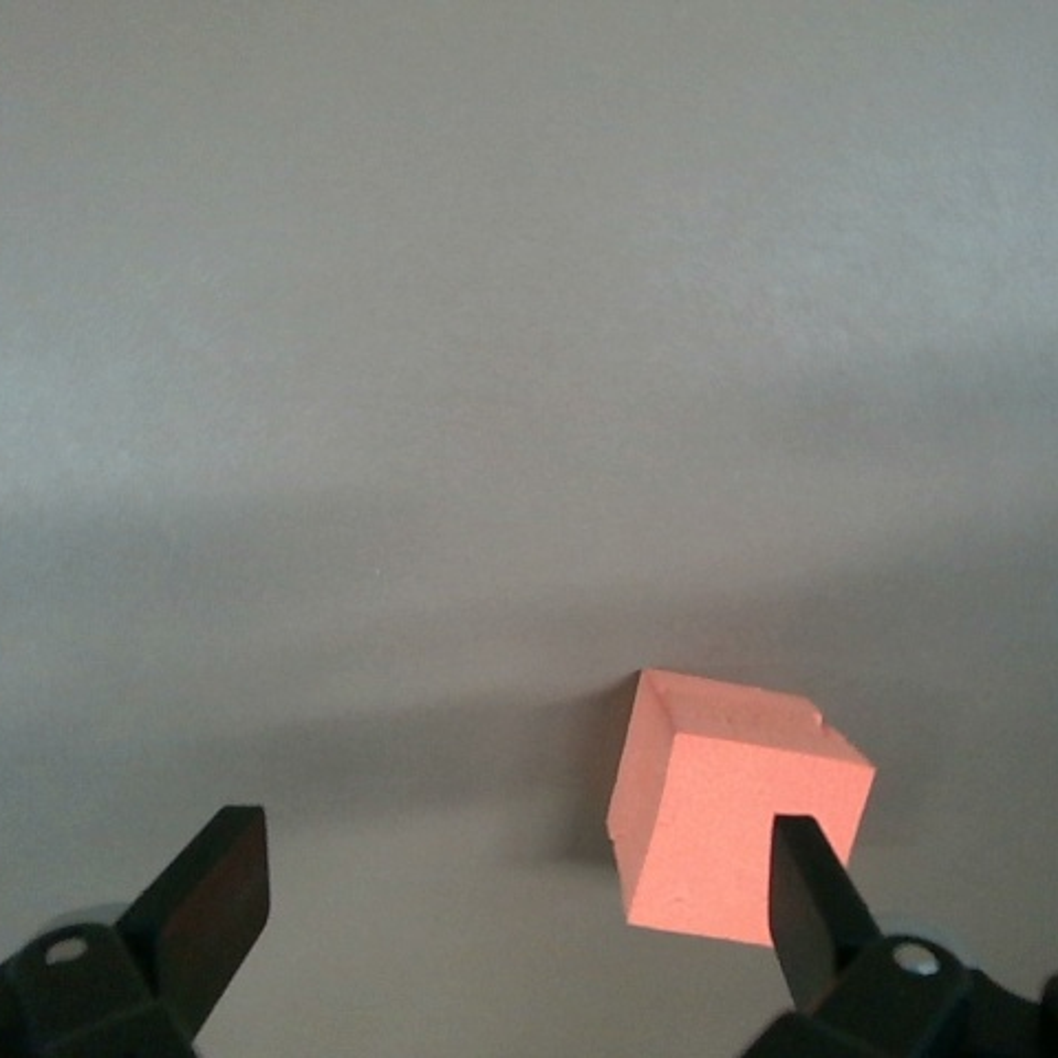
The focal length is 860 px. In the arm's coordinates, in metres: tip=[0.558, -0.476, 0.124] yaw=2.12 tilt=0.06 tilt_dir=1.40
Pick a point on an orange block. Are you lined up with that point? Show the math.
Orange block: at (721, 759)
Going straight down, the gripper lands at: (527, 673)
Offset right in the picture ≈ 0.054 m
Offset up in the picture ≈ -0.008 m
Picture right, in the arm's axes = (cos(yaw), sin(yaw)) = (cos(2.12), sin(2.12)) = (-0.522, 0.853)
Picture up, in the arm's axes = (-sin(yaw), cos(yaw)) = (-0.853, -0.522)
Move = offset right × picture right + offset up × picture up = 0.054 × (-0.522, 0.853) + (-0.008) × (-0.853, -0.522) = (-0.021, 0.050) m
New position = tip + move = (0.558, -0.476) + (-0.021, 0.050) = (0.537, -0.426) m
Distance to move = √((-0.021)² + 0.050²) = 0.054 m
Lined up (within 0.02 m)? 0.054 ≥ 0.02, so no
